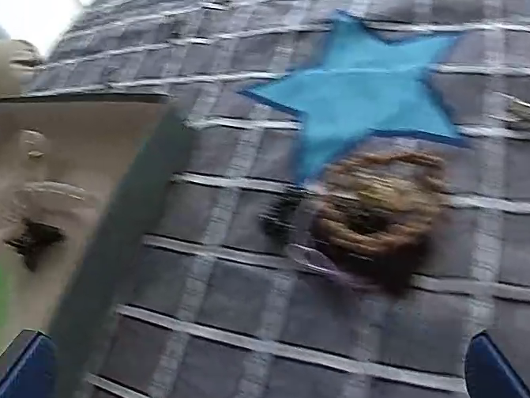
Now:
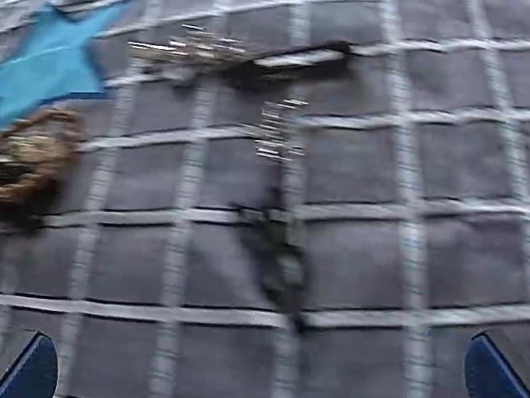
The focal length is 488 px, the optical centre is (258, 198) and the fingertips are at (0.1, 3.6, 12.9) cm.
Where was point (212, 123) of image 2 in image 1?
out of view
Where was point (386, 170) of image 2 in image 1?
out of view
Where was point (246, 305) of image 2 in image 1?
out of view
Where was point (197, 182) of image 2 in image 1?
out of view
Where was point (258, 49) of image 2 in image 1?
out of view
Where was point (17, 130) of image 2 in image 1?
[363, 165]
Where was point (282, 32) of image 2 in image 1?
out of view
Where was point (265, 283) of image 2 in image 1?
out of view
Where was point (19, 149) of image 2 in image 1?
[373, 190]
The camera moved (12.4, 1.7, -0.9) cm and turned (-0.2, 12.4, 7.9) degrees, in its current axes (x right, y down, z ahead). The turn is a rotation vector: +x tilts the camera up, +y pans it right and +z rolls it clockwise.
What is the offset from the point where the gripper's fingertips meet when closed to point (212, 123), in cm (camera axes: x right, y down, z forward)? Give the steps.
Match in image 1: out of view, so can't triangulate
Depth by eye ≈ 21.0 cm
Right of the camera = (x - centre x) · depth / focal length = (212 - 258) · 21.0 / 488 = -2.0 cm
Down from the camera = (y - centre y) · depth / focal length = (123 - 198) · 21.0 / 488 = -3.2 cm
From the fingertips = (right, down, depth) - fingertips = (-2.0, -3.2, 21.0) - (0.1, 3.6, 12.9) = (-2.1, -6.8, 8.1) cm
Would closing now pinch that exact spot? no
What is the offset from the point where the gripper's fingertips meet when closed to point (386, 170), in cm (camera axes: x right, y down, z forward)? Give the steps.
Match in image 1: out of view, so can't triangulate
Depth by eye ≈ 17.6 cm
Right of the camera = (x - centre x) · depth / focal length = (386 - 258) · 17.6 / 488 = 4.6 cm
Down from the camera = (y - centre y) · depth / focal length = (170 - 198) · 17.6 / 488 = -1.0 cm
From the fingertips = (right, down, depth) - fingertips = (4.6, -1.0, 17.6) - (0.1, 3.6, 12.9) = (4.5, -4.6, 4.7) cm
Would closing now pinch that exact spot? no
